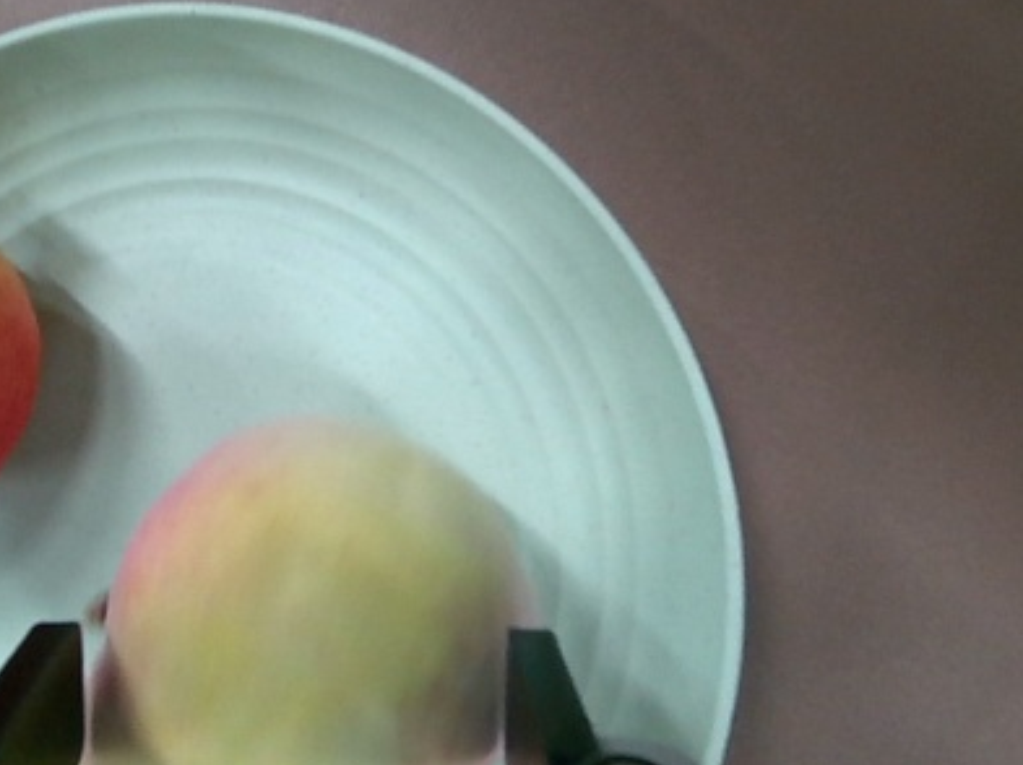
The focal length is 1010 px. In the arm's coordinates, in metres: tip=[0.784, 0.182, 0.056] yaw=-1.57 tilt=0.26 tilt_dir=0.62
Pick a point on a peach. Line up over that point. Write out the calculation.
Peach: at (308, 651)
Where the gripper would land: (299, 672)
Error right in the picture ≈ 0.007 m
Error up in the picture ≈ 0.009 m
Picture right, in the arm's axes = (cos(yaw), sin(yaw)) = (cos(-1.57), sin(-1.57)) = (0.001, -1.000)
Picture up, in the arm's axes = (-sin(yaw), cos(yaw)) = (1.000, 0.001)
Move = error right × picture right + error up × picture up = 0.007 × (0.001, -1.000) + 0.009 × (1.000, 0.001) = (0.009, -0.007) m
Goal = tip + move = (0.784, 0.182) + (0.009, -0.007) = (0.793, 0.175) m
Distance to move = √(0.009² + (-0.007)²) = 0.011 m
Lined up already (within 0.02 m)? 0.011 < 0.02, so yes
